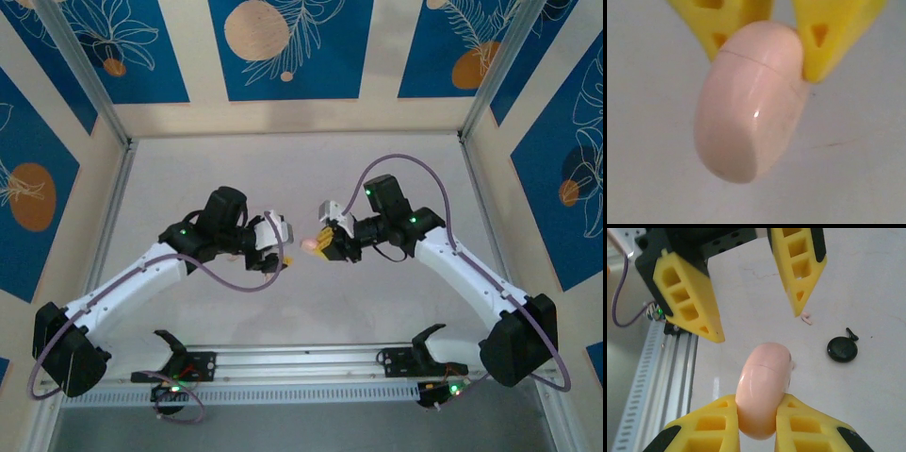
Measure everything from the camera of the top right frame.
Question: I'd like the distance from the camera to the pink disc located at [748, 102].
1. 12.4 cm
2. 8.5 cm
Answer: 2

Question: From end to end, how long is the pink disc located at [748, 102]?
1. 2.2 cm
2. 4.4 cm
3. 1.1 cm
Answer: 2

